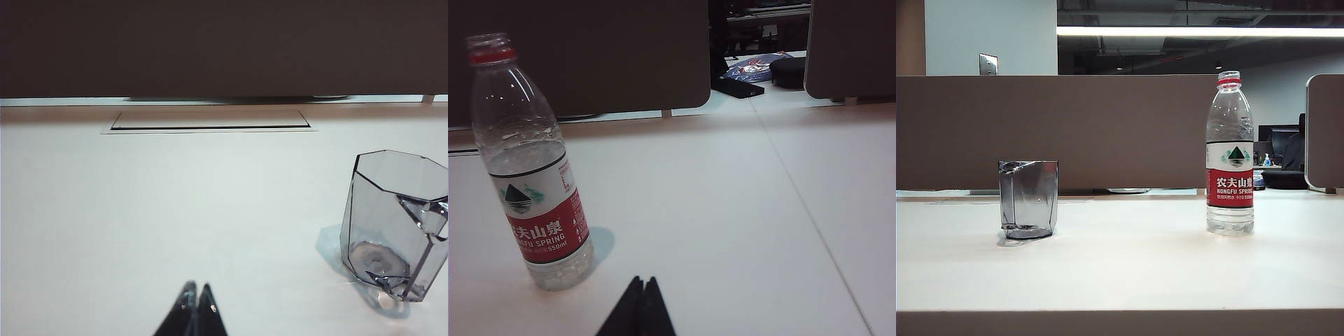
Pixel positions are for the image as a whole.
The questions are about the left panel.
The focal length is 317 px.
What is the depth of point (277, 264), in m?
0.308
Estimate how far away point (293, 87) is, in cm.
69.2
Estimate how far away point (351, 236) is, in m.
0.280
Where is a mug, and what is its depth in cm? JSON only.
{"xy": [395, 225], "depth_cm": 23.4}
